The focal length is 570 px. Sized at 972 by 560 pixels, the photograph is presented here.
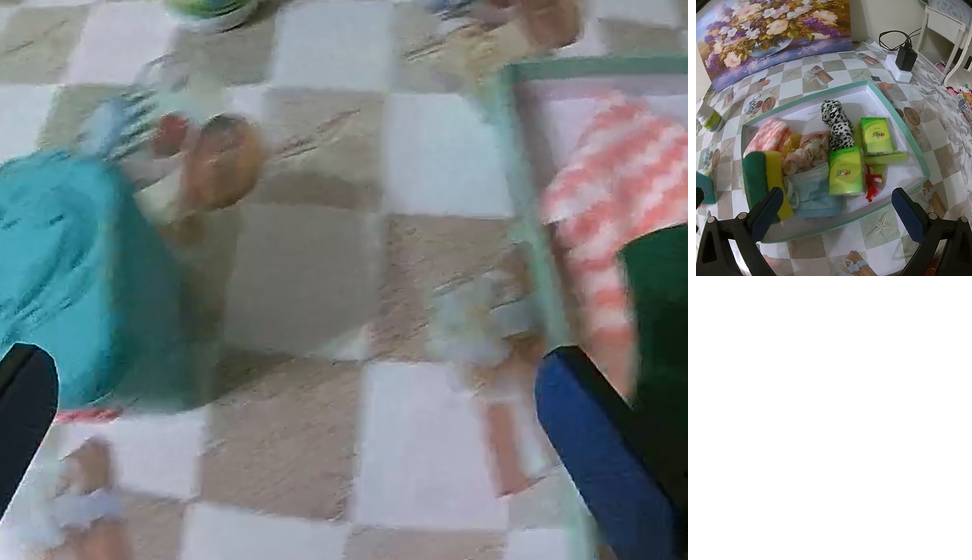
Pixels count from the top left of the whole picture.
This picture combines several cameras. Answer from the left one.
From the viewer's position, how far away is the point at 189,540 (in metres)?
0.202

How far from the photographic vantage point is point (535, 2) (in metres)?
0.286

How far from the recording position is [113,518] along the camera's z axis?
20.5 cm

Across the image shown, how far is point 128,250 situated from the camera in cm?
15.8

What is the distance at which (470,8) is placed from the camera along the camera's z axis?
286mm

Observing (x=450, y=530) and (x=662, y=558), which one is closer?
(x=662, y=558)

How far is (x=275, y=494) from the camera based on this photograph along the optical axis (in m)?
0.209

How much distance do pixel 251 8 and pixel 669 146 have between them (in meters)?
0.225

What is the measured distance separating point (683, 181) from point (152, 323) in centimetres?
21.3

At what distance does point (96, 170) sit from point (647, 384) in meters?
0.191

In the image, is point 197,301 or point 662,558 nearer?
point 662,558

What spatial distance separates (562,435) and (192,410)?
0.517 ft

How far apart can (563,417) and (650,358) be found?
0.294 feet

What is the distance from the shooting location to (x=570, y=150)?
249 millimetres

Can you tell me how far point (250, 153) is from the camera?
260 millimetres

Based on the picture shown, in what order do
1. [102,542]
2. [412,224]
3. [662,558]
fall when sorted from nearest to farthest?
[662,558] → [102,542] → [412,224]

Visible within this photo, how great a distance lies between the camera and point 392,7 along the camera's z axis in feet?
0.947

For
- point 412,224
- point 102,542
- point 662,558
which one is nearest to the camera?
point 662,558

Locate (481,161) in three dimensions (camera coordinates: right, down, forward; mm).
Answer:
(64, -53, 255)

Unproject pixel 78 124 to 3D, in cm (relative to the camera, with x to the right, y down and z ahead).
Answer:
(-14.0, -7.9, 27.0)

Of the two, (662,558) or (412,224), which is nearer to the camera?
(662,558)

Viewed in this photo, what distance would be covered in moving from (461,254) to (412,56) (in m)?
0.110

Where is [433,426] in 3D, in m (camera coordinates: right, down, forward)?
(0.035, 0.058, 0.217)
